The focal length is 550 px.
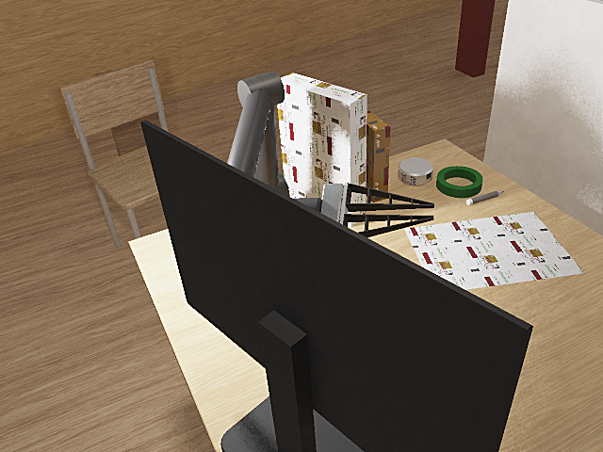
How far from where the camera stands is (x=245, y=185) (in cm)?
56.2

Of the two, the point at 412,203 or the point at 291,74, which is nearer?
the point at 412,203

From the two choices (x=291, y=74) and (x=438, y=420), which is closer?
(x=438, y=420)

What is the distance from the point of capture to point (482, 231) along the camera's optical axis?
46.70 inches

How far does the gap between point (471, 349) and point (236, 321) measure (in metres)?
0.395

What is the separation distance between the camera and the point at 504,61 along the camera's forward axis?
1.465 metres

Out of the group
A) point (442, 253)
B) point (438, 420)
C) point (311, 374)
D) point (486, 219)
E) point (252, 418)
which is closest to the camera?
point (438, 420)

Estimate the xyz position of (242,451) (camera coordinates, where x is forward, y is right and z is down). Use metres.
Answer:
(0.796, -0.085, 0.327)

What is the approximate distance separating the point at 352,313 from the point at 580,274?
72.7cm

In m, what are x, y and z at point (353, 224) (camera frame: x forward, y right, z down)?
(1.230, 0.117, -0.003)

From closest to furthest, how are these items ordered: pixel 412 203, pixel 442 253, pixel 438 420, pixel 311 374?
pixel 438 420, pixel 311 374, pixel 412 203, pixel 442 253

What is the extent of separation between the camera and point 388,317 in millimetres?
486

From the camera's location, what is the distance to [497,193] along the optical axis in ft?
4.186

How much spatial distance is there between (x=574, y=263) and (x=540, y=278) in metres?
0.088

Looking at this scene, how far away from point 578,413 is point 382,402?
1.422ft

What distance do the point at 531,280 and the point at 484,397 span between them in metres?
0.685

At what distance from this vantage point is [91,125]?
2409 mm

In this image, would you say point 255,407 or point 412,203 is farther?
point 255,407

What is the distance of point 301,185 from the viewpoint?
1278 millimetres

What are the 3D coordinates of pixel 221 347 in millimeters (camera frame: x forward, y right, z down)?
(968, -140, 215)

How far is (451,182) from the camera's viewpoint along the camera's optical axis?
1347mm

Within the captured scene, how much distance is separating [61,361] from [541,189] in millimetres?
1867

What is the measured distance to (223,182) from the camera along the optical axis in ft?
1.943
